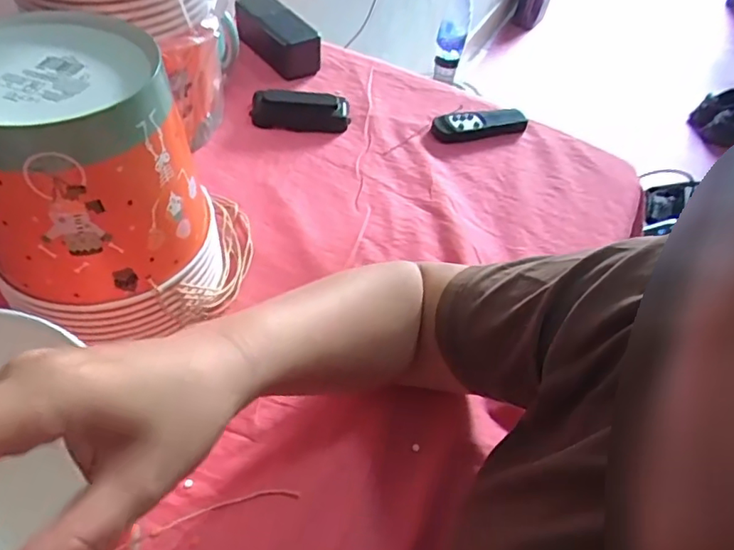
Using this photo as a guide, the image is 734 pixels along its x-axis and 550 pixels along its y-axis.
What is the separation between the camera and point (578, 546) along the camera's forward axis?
9.83 inches

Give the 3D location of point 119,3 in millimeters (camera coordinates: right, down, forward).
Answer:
(-193, -212, 445)

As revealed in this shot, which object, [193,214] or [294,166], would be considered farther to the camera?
[294,166]

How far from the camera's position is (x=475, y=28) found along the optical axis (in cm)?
248.2

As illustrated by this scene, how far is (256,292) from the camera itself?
0.48m

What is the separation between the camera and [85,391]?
0.606 ft

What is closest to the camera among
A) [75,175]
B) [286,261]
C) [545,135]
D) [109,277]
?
[75,175]

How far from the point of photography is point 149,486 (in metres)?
0.20

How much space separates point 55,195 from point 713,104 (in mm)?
2617

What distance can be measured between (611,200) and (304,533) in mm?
472

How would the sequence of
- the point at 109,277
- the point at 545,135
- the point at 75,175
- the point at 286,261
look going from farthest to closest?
the point at 545,135 → the point at 286,261 → the point at 109,277 → the point at 75,175

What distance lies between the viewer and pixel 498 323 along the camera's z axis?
0.33m

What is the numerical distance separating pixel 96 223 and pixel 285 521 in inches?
8.65

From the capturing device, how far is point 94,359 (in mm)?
196

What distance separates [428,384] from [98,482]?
10.39 inches

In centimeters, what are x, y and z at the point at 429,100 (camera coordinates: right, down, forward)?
(7.6, -21.3, 69.7)

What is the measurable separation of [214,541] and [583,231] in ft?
1.44

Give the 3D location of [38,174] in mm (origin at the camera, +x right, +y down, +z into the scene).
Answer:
(-181, -55, 314)

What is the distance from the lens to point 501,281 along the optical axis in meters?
0.34

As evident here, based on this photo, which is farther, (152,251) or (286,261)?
(286,261)

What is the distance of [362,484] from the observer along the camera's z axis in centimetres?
37.9

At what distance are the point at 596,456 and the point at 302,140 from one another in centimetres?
46.1

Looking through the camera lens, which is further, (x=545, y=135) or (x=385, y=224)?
(x=545, y=135)
